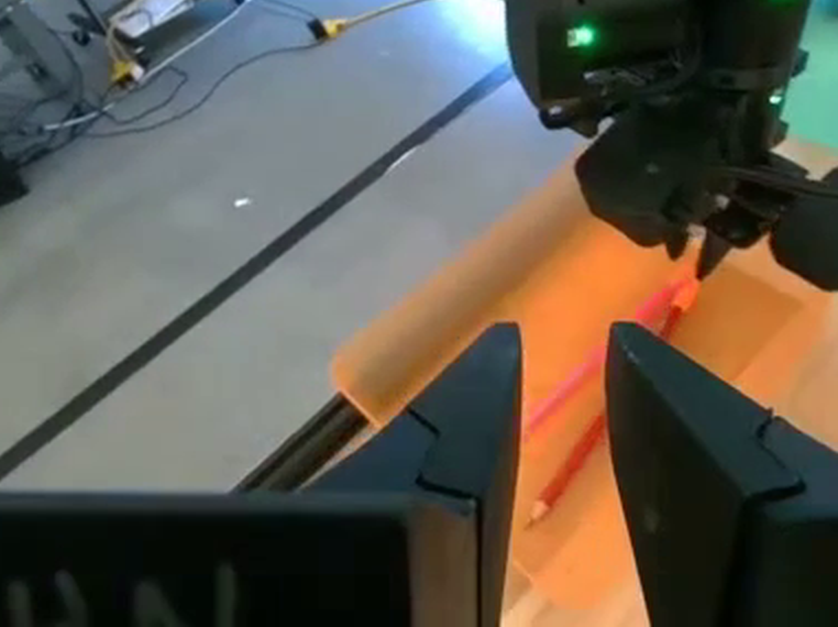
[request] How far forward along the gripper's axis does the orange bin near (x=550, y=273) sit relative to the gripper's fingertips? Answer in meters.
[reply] 0.371 meters.
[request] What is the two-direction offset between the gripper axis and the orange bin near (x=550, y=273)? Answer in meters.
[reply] 0.024 meters right, then 0.141 meters down.
